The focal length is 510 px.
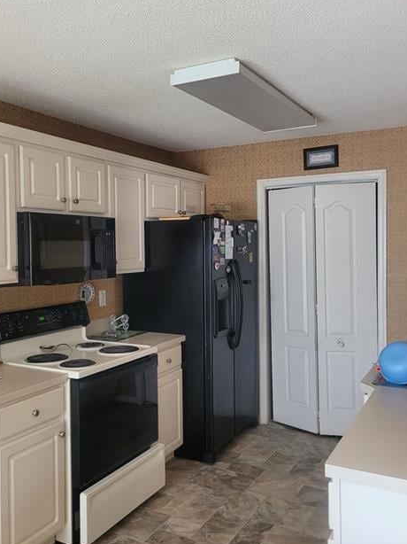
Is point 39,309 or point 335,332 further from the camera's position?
point 335,332

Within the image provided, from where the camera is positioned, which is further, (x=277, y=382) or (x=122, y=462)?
(x=277, y=382)

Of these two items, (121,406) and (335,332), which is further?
(335,332)

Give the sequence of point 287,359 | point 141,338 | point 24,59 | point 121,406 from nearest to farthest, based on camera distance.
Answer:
point 24,59
point 121,406
point 141,338
point 287,359

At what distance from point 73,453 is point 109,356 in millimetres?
555

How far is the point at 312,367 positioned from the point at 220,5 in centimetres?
303

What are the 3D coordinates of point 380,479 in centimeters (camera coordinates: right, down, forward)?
(49, 57, 144)

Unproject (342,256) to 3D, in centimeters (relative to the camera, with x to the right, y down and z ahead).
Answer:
(107, -12, 400)

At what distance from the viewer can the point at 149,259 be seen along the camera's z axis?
371cm

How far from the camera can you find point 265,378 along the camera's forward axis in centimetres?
437

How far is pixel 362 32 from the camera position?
2.05 meters

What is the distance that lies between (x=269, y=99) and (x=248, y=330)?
1920 mm

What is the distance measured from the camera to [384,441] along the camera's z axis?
169cm

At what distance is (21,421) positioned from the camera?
229 cm

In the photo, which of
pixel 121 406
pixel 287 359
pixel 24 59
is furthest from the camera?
pixel 287 359

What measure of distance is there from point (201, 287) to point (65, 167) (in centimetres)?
124

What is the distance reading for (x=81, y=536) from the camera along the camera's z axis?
256cm

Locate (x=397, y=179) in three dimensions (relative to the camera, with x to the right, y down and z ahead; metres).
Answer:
(1.42, -0.68, 3.79)

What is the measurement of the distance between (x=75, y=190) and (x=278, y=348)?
7.33 feet

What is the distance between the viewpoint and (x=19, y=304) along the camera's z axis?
2.99 m

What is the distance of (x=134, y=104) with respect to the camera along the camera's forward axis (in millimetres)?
3008

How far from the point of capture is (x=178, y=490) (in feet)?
10.6

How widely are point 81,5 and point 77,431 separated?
1903mm
